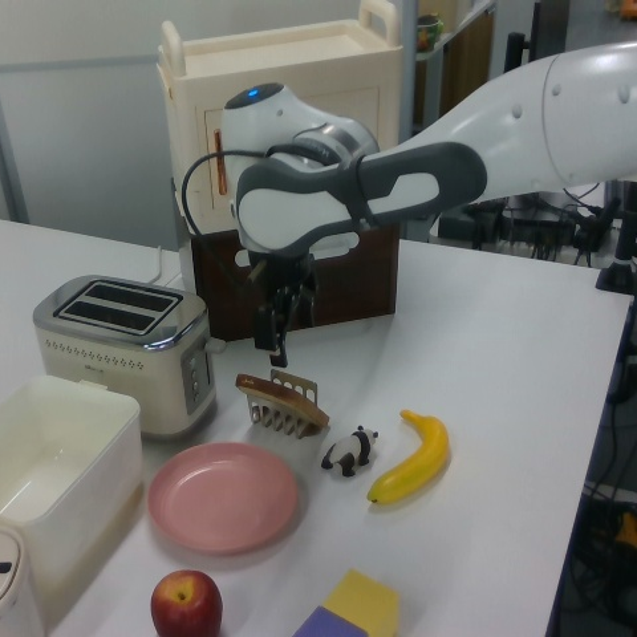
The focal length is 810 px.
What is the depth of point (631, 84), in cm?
60.2
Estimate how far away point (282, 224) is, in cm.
78.8
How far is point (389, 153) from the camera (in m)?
0.718
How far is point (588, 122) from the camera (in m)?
0.623
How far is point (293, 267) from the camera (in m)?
0.971
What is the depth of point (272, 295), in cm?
99.4
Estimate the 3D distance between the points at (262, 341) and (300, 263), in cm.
11.0
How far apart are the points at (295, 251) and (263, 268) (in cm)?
16.3
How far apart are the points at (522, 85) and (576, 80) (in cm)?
4.5
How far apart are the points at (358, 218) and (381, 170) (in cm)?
5.4
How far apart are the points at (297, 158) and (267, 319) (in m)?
0.238
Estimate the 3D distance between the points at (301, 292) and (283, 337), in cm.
6.6
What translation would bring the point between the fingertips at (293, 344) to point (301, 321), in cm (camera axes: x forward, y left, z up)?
2.9, -1.4, 3.0
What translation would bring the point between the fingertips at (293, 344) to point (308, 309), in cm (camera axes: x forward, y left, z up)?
1.0, -2.1, 4.6
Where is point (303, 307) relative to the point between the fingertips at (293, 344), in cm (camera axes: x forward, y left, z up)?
1.2, -1.4, 5.0
